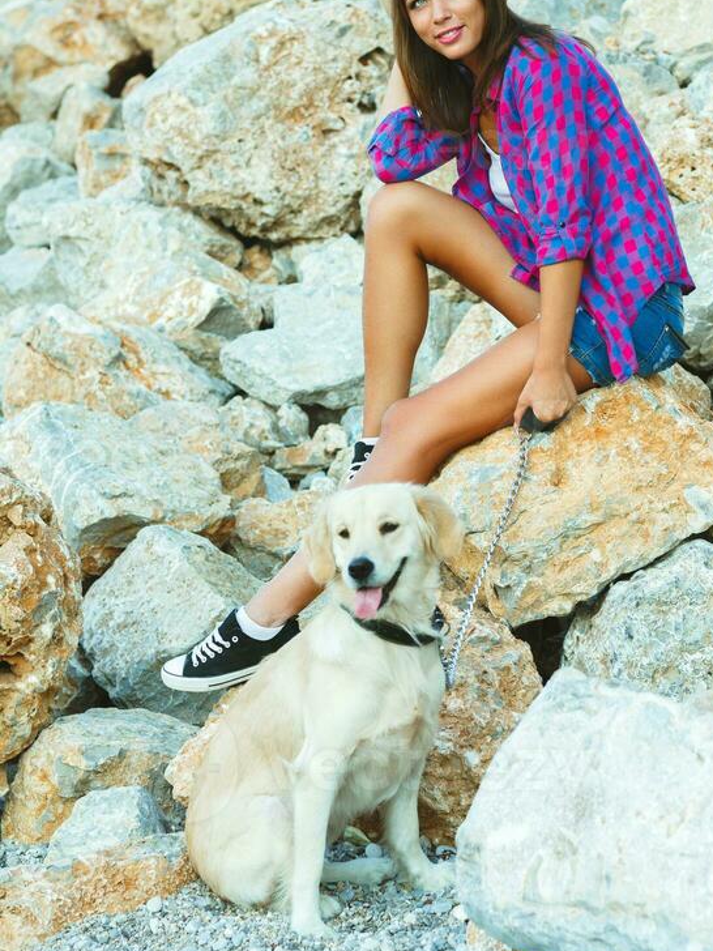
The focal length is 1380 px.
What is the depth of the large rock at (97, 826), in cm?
420.3
